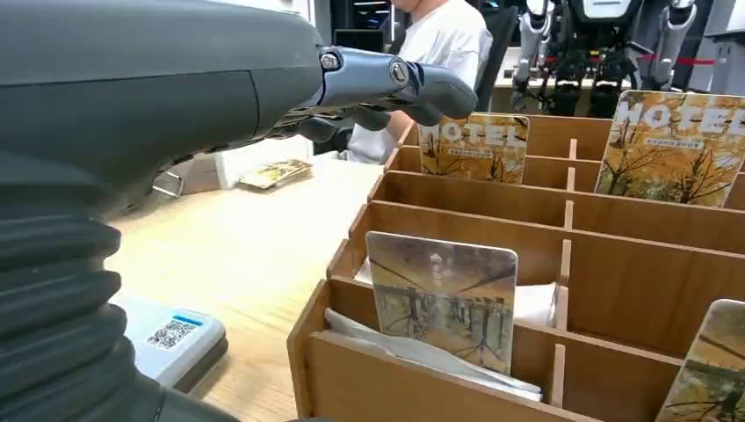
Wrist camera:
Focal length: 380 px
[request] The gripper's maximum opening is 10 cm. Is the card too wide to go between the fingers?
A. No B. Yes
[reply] A
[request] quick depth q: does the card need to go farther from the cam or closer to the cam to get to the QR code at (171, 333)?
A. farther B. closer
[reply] A
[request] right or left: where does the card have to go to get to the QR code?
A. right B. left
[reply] B
